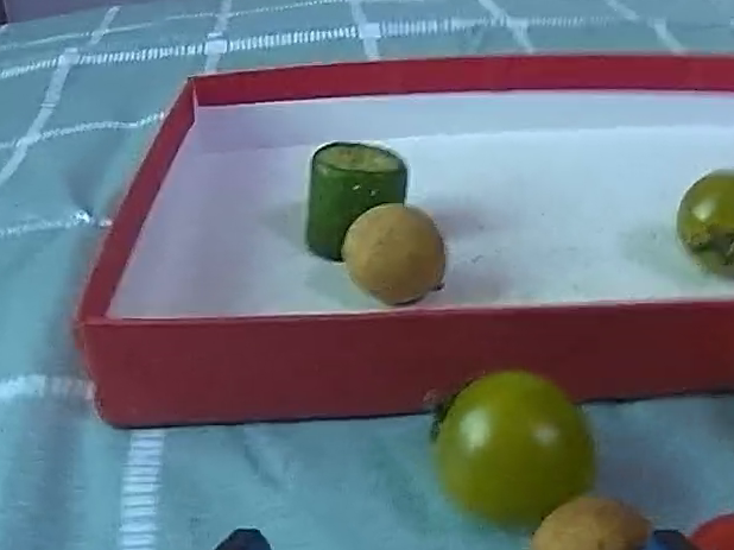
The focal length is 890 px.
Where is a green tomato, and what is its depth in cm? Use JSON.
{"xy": [513, 444], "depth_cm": 17.7}
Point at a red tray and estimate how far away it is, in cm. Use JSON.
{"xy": [552, 171], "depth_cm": 33.8}
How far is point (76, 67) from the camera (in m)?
0.463
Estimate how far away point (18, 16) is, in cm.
116.9
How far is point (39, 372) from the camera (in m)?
0.235
